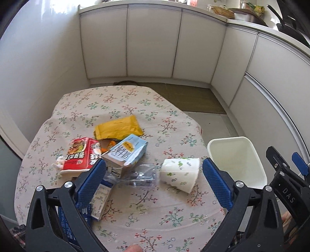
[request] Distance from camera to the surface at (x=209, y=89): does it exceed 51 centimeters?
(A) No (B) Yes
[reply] B
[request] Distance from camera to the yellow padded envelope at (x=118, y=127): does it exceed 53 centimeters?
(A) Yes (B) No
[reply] B
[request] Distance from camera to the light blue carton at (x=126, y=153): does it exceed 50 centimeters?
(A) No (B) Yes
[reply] A
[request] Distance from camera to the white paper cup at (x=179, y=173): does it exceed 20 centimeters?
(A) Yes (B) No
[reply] A
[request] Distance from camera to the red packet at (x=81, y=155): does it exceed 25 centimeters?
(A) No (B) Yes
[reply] A
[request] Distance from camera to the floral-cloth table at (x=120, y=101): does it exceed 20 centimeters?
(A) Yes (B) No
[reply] A
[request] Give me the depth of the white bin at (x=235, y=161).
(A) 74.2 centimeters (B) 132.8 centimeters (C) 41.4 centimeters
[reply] C
